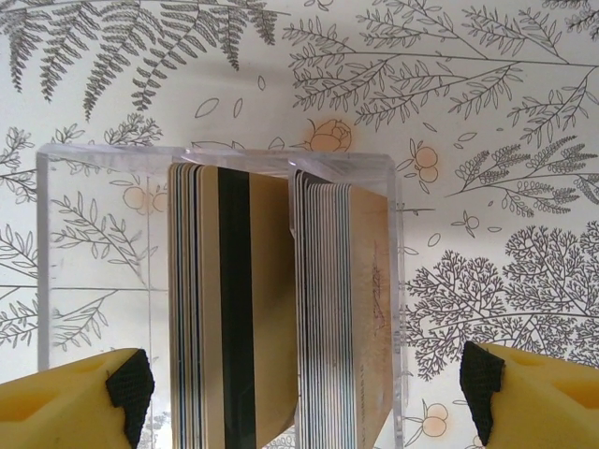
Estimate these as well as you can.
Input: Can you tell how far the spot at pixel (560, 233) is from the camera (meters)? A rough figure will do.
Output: Roughly 0.17 meters
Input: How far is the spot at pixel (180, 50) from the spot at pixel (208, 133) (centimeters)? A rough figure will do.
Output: Roughly 4 centimeters
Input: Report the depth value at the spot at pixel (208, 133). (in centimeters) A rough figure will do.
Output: Roughly 16 centimeters
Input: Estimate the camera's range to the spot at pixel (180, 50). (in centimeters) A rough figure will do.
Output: Roughly 16 centimeters
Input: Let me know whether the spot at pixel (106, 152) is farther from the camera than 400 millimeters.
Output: Nope
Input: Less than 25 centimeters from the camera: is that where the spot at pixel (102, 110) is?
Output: Yep
